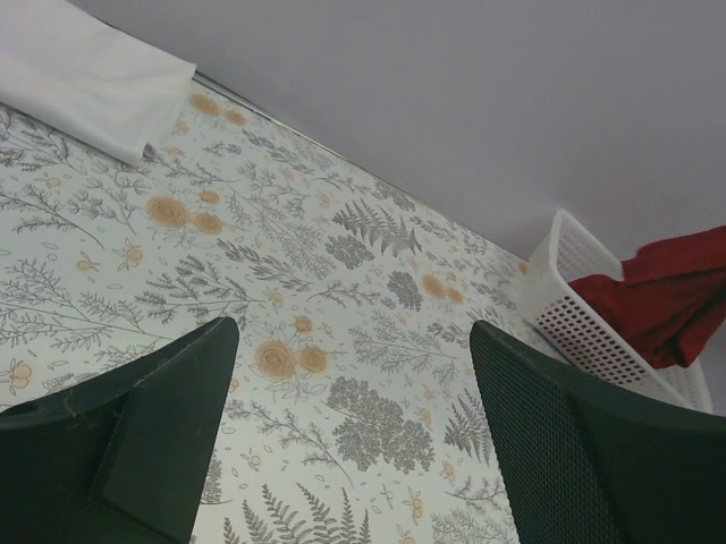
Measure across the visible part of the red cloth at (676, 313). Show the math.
True size: about 17.9 cm
Opposite edges: (643, 247), (697, 355)
Size in pixels = sqrt((697 - 643)^2 + (355 - 247)^2) = 121 px
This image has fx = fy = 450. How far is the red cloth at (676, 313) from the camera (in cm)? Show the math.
Depth = focal length * true size / size in pixels = 450 * 17.9 / 121 = 66.6 cm
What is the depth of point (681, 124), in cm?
68.2
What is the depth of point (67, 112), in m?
0.41
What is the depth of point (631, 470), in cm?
6.4
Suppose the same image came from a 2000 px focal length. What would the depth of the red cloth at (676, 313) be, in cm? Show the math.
Depth = focal length * true size / size in pixels = 2000 * 17.9 / 121 = 295.9 cm
